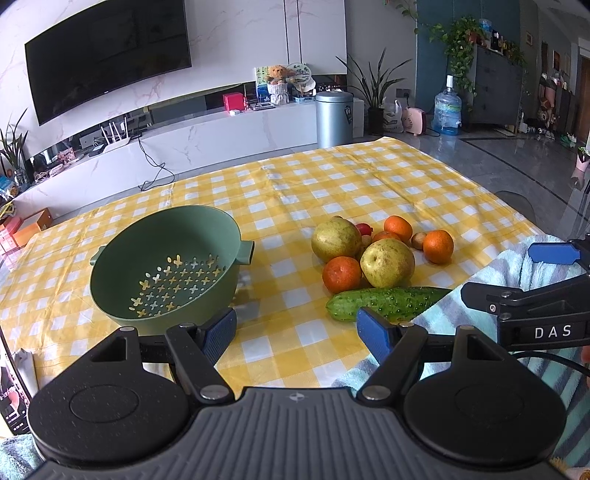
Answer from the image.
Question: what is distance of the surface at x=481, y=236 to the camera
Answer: roughly 38.9 cm

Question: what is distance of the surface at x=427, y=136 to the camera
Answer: roughly 209.9 cm

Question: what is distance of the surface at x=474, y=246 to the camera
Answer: roughly 38.0 cm

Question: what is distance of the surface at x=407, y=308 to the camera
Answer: roughly 27.4 cm

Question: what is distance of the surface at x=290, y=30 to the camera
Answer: roughly 155.6 cm

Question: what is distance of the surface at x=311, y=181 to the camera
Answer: roughly 57.6 cm

